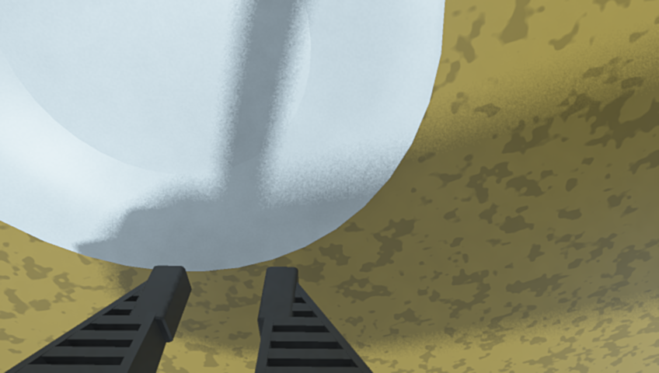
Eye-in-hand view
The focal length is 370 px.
Q: Robot, is the plate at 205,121 under 4 cm from your finger tips?
A: No.
Q: how far do the fingers have to go forward to get to the point at 624,95
Measure in cm.
A: Around 4.5 cm.
Q: What's the camera depth reading for the point at 521,120? Measure in cm.
A: Around 13.3 cm.
